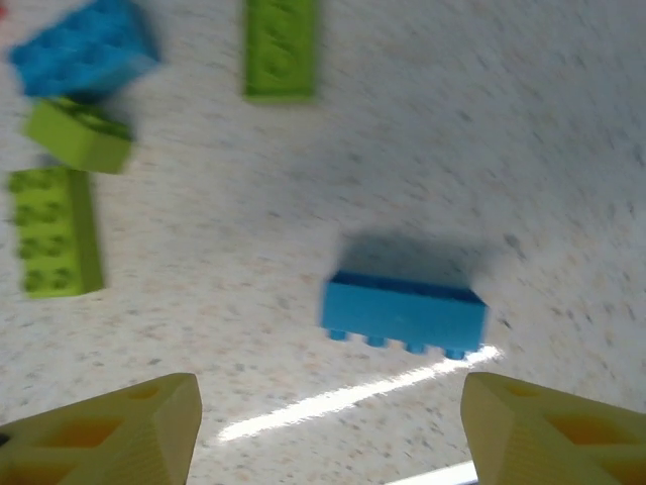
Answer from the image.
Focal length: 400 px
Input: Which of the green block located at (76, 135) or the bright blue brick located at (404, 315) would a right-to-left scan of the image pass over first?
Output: the bright blue brick
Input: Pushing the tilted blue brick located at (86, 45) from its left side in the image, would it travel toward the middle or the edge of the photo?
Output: the middle
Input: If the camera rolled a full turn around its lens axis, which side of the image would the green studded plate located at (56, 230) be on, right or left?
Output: left
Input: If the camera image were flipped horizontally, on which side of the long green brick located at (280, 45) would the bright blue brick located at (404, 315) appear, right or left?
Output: left
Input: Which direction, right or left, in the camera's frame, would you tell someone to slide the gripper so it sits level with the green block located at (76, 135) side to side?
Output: left
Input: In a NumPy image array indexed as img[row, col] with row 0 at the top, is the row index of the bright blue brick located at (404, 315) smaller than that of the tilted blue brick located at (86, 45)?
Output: no
